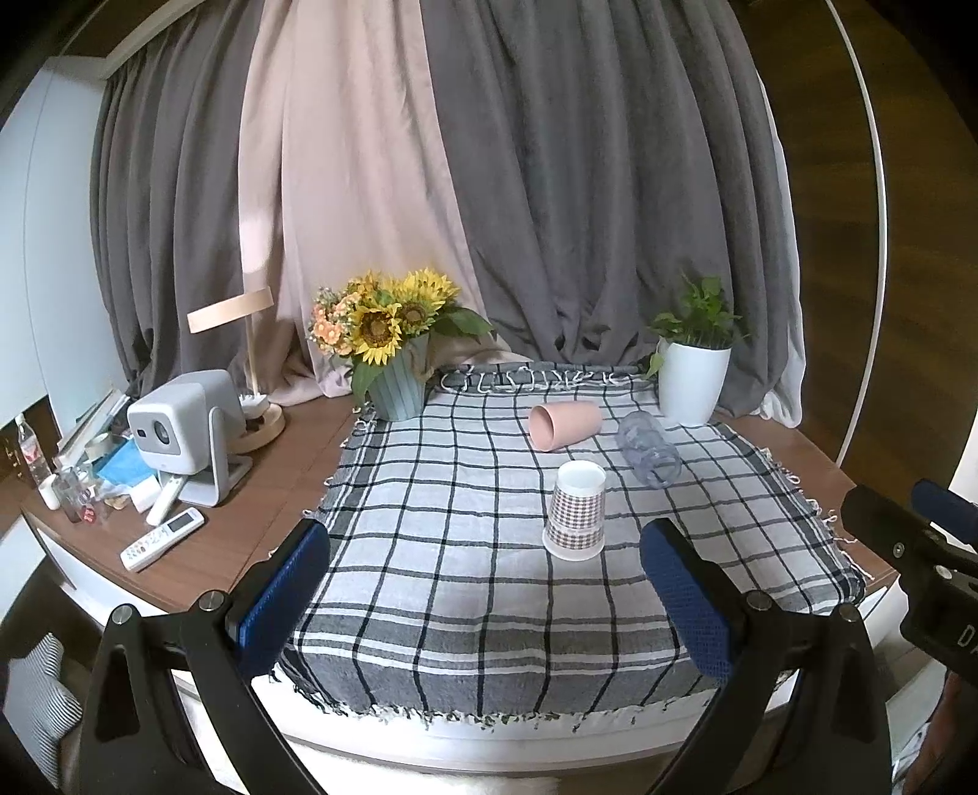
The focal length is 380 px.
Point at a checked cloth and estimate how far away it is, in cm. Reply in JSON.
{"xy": [428, 581], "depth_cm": 36.3}
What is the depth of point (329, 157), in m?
0.572
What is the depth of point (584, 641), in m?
0.286
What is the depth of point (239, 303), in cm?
51.9
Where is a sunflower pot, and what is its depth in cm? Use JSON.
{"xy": [398, 392], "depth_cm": 67.1}
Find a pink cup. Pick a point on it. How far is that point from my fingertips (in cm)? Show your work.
Where the fingertips would meet: pixel (483, 512), depth ≈ 13.1 cm
Pink cup: pixel (564, 425), depth ≈ 55.6 cm
Ahead = object depth − fingertip depth = 55.6 − 13.1 = 42.5 cm
Right of the fingertips ≈ 12.1 cm
Down from the fingertips ≈ -1.8 cm
Total distance = √(ahead² + right² + down²) = √(42.5² + 12.1² + (-1.8)²) = 44.2 cm
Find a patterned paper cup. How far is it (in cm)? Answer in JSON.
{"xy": [576, 511], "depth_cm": 36.1}
